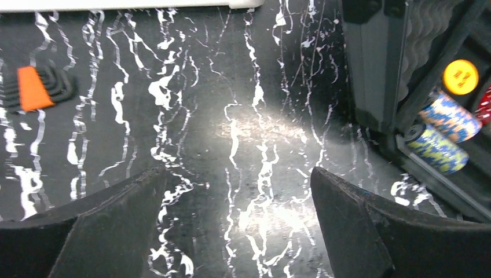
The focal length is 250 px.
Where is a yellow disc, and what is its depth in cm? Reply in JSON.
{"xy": [461, 73], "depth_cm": 34.9}
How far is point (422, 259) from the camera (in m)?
0.058
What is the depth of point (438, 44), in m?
0.299
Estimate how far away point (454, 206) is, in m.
0.331
